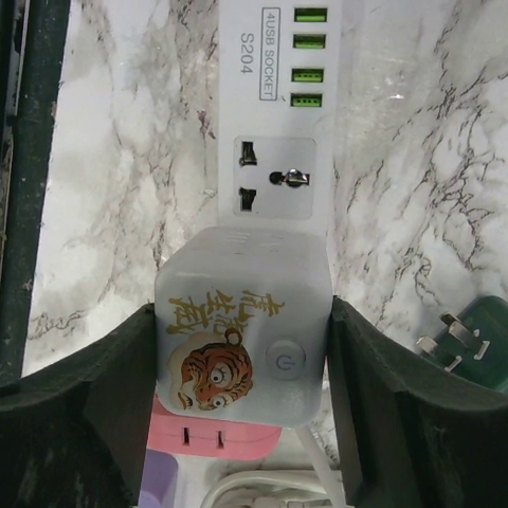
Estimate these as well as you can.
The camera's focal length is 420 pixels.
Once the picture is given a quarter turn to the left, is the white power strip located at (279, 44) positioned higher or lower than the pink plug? higher
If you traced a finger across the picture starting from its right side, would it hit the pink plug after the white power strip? yes
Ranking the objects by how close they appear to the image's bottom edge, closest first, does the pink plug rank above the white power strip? yes
